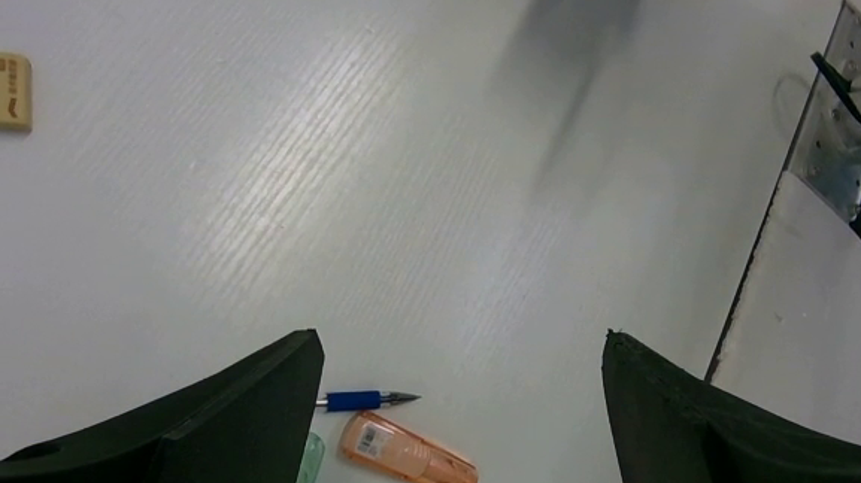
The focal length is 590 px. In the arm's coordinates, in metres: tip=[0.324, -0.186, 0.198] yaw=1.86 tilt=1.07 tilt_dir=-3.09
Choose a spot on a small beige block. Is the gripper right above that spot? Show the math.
Small beige block: at (15, 117)
Where the gripper would land: (338, 355)
Offset right in the image ≈ -0.150 m
Offset up in the image ≈ 0.108 m
Image right, in the arm's axes = (cos(yaw), sin(yaw)) = (cos(1.86), sin(1.86)) = (-0.285, 0.958)
Image up, in the arm's axes = (-sin(yaw), cos(yaw)) = (-0.958, -0.285)
Move = offset right × image right + offset up × image up = -0.150 × (-0.285, 0.958) + 0.108 × (-0.958, -0.285) = (-0.061, -0.174) m
Target = tip + move = (0.324, -0.186) + (-0.061, -0.174) = (0.263, -0.360) m
Distance to move = √((-0.061)² + (-0.174)²) = 0.184 m
Lined up (within 0.02 m)? 0.184 ≥ 0.02, so no
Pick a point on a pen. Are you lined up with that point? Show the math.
Pen: at (369, 398)
Where the gripper would land: (338, 355)
Offset right in the image ≈ 0.018 m
Offset up in the image ≈ -0.024 m
Image right, in the arm's axes = (cos(yaw), sin(yaw)) = (cos(1.86), sin(1.86)) = (-0.285, 0.958)
Image up, in the arm's axes = (-sin(yaw), cos(yaw)) = (-0.958, -0.285)
Move = offset right × image right + offset up × image up = 0.018 × (-0.285, 0.958) + (-0.024) × (-0.958, -0.285) = (0.018, 0.024) m
Target = tip + move = (0.324, -0.186) + (0.018, 0.024) = (0.342, -0.162) m
Distance to move = √(0.018² + 0.024²) = 0.030 m
Lined up (within 0.02 m)? 0.030 ≥ 0.02, so no
